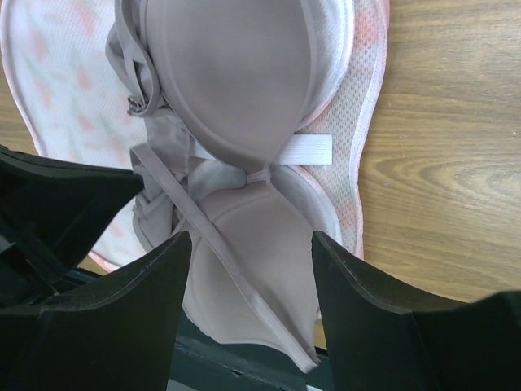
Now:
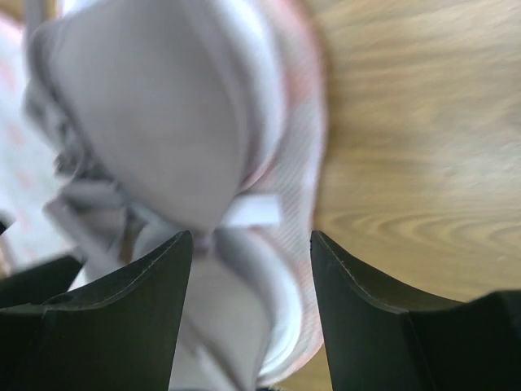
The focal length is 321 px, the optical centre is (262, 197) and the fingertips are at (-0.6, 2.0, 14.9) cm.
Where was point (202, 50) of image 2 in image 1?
out of view
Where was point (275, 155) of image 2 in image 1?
[336, 93]
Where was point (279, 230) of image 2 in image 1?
[329, 170]
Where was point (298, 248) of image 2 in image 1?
[344, 189]
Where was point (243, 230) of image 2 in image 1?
[297, 166]
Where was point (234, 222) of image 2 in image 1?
[289, 159]
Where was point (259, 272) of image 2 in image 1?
[307, 208]
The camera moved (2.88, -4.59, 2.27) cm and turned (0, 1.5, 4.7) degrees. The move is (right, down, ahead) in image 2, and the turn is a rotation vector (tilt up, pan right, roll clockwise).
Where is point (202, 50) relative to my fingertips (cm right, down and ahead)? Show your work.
Match in image 1: out of view, so can't triangulate
Depth ≈ 16.2 cm
Right of the camera = (x − centre x) × depth / focal length = (202 − 262) × 16.2 / 321 = -3.0 cm
Down from the camera = (y − centre y) × depth / focal length = (50 − 197) × 16.2 / 321 = -7.4 cm
From the fingertips = (right, down, depth) − fingertips = (-3.0, -7.4, 16.2) − (-0.6, 2.0, 14.9) = (-2.4, -9.4, 1.3) cm
Between the fingers? no
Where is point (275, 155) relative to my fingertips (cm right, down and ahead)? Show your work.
Match in image 1: (336, 93)
Lens distortion: small
Without the rotation = (336, 93) rotated by (0, -1.5, -4.7) degrees = (319, 88)
Disparity in y = 88 − 155 = -67 px
Pixels from centre = 88 − 197 = -109 px
Depth = (focal length × move down − pixels from centre × move ahead) / disparity = (321 × (-4.59) − (-109) × 2.27) / (-67) = (-1473.39 − (-247.43)) / (-67) = -1225.96 / (-67) = 18.3 cm
Right of the camera = (x − centre x) × depth / focal length = (275 − 262) × 18.3 / 321 = 0.7 cm
Down from the camera = (y − centre y) × depth / focal length = (155 − 197) × 18.3 / 321 = -2.4 cm
From the fingertips = (right, down, depth) − fingertips = (0.7, -2.4, 18.3) − (-0.6, 2.0, 14.9) = (1.3, -4.4, 3.4) cm
Between the fingers? no
